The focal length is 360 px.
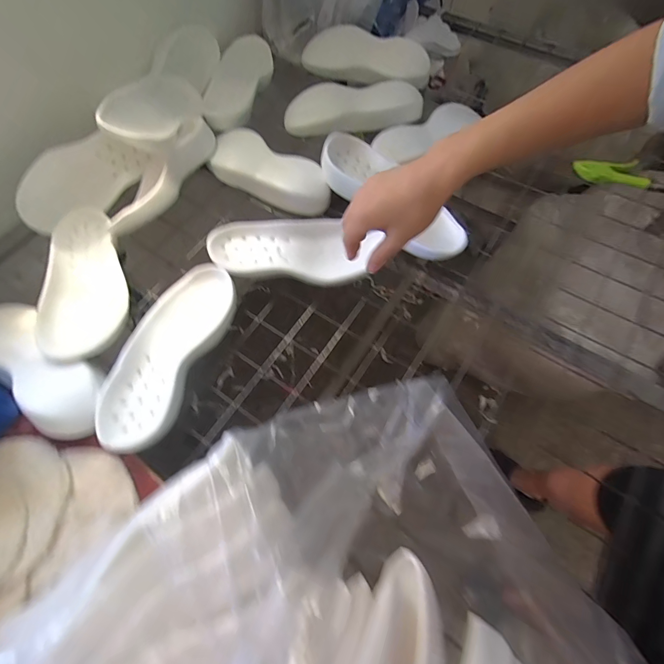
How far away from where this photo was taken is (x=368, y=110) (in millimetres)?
758

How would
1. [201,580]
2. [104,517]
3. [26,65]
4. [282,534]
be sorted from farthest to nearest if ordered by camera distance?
[26,65] → [104,517] → [282,534] → [201,580]

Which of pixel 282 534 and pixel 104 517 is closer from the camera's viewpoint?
pixel 282 534

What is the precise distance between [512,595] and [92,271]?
75.8 cm

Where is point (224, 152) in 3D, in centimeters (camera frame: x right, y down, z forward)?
(-21.2, -35.4, 70.8)

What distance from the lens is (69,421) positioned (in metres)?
0.487

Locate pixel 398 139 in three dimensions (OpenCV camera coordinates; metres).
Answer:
(0.127, -0.368, 0.685)

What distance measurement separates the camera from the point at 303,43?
865 mm

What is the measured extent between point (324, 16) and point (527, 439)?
1.358 meters

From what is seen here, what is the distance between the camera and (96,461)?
1.612ft

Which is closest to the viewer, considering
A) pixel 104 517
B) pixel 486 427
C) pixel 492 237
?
pixel 104 517

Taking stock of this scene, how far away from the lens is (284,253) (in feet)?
2.023

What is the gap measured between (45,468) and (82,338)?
18.2 centimetres

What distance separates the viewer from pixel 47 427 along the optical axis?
48.4cm

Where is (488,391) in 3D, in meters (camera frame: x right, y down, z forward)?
(0.552, 0.211, 1.267)

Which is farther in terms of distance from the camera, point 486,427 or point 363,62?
point 486,427

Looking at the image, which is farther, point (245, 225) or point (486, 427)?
point (486, 427)

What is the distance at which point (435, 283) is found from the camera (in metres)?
0.616

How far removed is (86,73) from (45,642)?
0.985m

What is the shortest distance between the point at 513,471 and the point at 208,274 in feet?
3.604

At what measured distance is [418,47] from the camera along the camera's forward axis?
76.9cm

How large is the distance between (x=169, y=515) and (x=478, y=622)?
0.356m

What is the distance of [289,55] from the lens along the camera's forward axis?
0.879 metres
